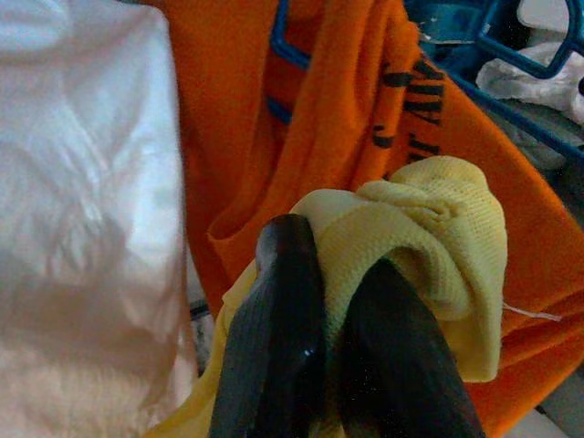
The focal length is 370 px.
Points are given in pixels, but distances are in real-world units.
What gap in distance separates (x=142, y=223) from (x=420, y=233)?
0.199 meters

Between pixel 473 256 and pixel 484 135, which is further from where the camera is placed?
pixel 484 135

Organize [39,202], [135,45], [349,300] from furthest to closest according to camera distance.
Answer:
[135,45]
[39,202]
[349,300]

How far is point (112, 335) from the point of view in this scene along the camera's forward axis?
0.640 feet

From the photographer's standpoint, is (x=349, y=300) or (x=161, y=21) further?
(x=161, y=21)

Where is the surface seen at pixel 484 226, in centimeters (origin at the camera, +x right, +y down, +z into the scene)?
(4.2, 0.2, 8.0)

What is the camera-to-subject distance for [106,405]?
18.1 cm

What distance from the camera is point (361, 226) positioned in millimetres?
71

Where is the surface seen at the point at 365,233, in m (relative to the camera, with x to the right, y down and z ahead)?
(0.013, 0.003, 0.069)

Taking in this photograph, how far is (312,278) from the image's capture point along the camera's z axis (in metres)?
0.062

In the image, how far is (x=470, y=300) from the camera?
3.04 inches

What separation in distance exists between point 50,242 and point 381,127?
6.75 inches

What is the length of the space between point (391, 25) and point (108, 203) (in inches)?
6.85

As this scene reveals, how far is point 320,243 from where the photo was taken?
0.236 feet

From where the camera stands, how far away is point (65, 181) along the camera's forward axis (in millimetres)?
180

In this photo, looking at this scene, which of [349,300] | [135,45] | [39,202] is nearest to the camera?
[349,300]

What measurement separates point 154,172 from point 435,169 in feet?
0.634

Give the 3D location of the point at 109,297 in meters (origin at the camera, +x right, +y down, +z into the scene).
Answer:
(-0.100, 0.044, 0.199)

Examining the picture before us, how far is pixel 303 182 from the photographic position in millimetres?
225

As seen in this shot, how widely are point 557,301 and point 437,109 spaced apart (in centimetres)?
11.0

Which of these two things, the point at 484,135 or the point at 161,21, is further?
the point at 161,21

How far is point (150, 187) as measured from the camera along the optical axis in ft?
0.770
